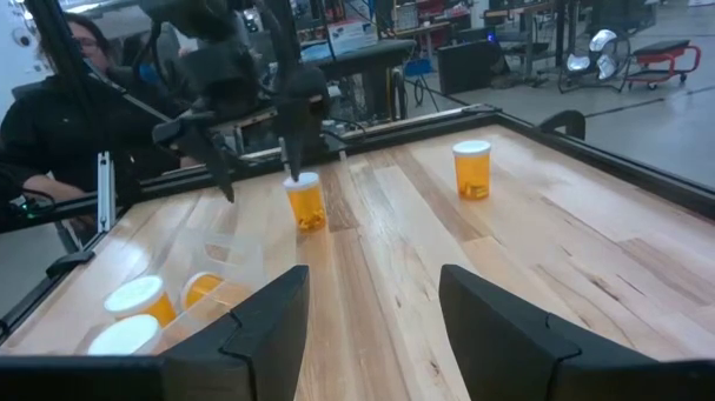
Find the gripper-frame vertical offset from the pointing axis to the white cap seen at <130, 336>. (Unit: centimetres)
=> down 10.9
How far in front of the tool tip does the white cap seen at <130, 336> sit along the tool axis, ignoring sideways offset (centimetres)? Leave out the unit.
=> 11.2
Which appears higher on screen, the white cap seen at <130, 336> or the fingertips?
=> the fingertips
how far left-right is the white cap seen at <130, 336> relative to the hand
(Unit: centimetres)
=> left 15.0
